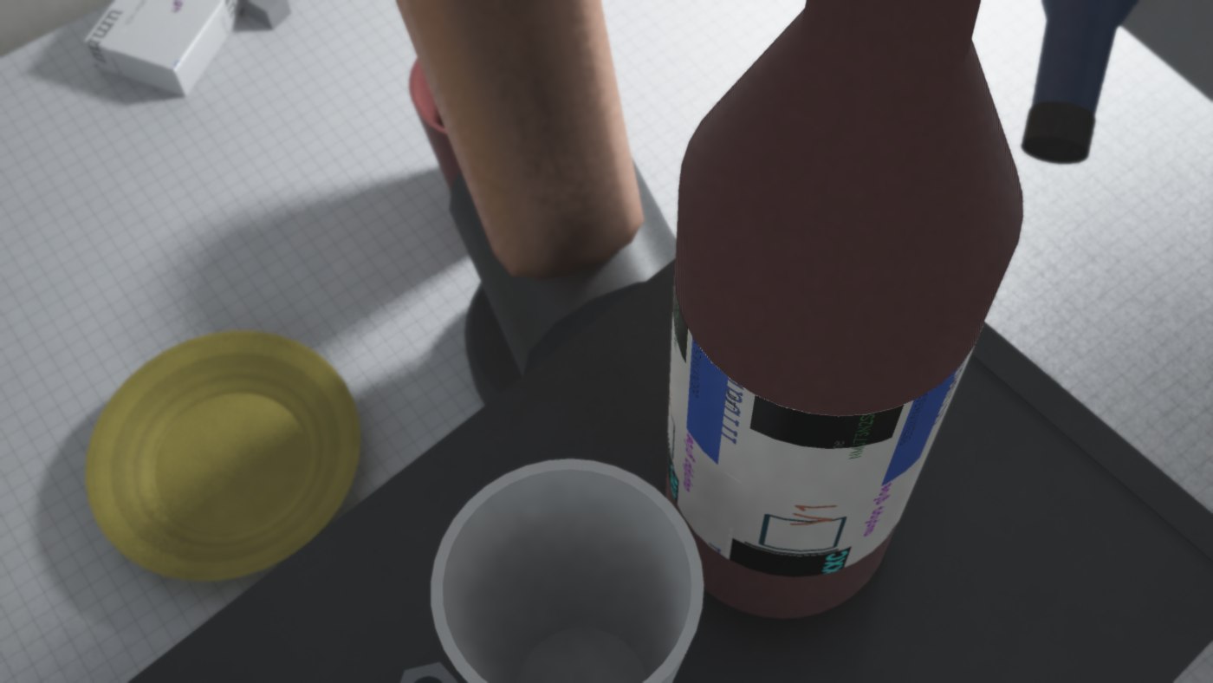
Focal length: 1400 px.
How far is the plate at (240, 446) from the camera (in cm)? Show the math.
True size: about 15.7 cm
Endpoints: (95, 516), (350, 394)
Apparent size = sqrt((350 - 95)^2 + (516 - 394)^2) = 283 px
Depth = focal length * true size / apparent size = 1400 * 15.7 / 283 = 77.7 cm
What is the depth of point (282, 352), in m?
0.840
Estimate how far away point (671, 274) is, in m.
0.519
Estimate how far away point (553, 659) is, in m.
0.445
